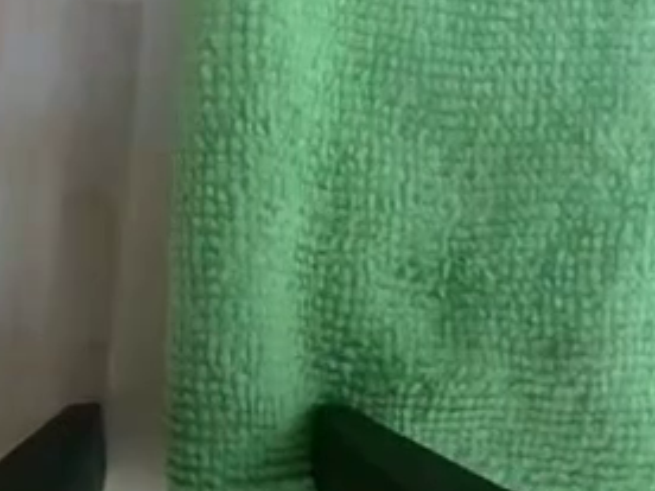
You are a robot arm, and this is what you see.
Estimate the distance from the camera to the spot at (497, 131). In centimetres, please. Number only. 11.0
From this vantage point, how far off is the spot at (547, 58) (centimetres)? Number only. 11.1
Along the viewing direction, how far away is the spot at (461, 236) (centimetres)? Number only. 11.0
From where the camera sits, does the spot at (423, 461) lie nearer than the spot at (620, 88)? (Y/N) Y
